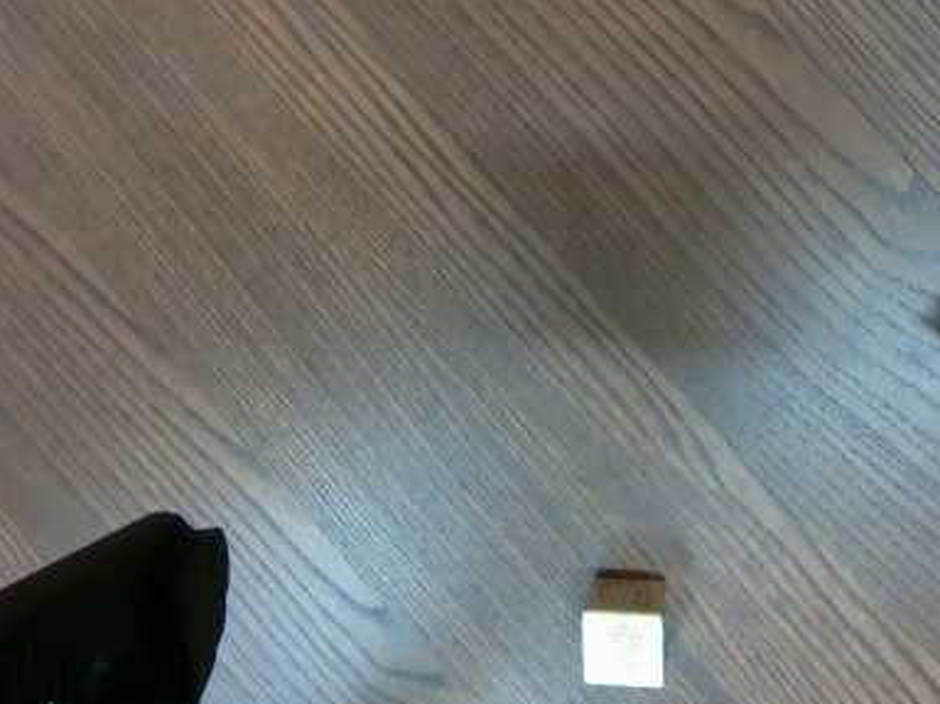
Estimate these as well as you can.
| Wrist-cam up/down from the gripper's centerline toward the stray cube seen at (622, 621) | down |
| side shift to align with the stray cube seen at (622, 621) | right by 1.3 cm |
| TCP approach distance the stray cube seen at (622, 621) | 14.3 cm |
